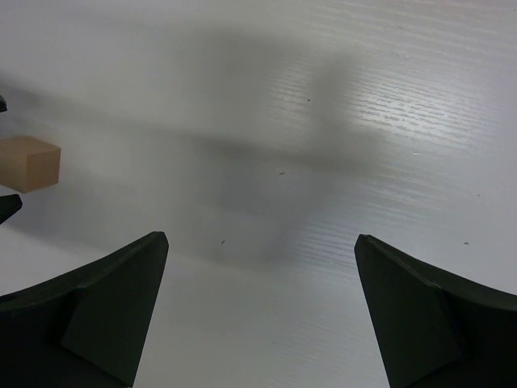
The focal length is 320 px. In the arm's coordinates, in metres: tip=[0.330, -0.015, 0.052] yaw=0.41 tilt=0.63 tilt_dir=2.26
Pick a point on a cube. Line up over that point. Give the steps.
Cube: pixel (29, 159)
Going straight down, the gripper lands at: (279, 204)
Gap right in the picture: about -0.165 m
Gap up in the picture: about 0.031 m
Picture right, in the arm's axes = (cos(yaw), sin(yaw)) = (cos(0.41), sin(0.41)) = (0.917, 0.399)
Picture up, in the arm's axes = (-sin(yaw), cos(yaw)) = (-0.399, 0.917)
Move = gap right * picture right + gap up * picture up = -0.165 * (0.917, 0.399) + 0.031 * (-0.399, 0.917) = (-0.164, -0.037) m
Target = tip + move = (0.330, -0.015) + (-0.164, -0.037) = (0.166, -0.052) m
Length of the move = sqrt((-0.164)^2 + (-0.037)^2) = 0.168 m
Lined up already (within 0.02 m)? 0.168 >= 0.02, so no
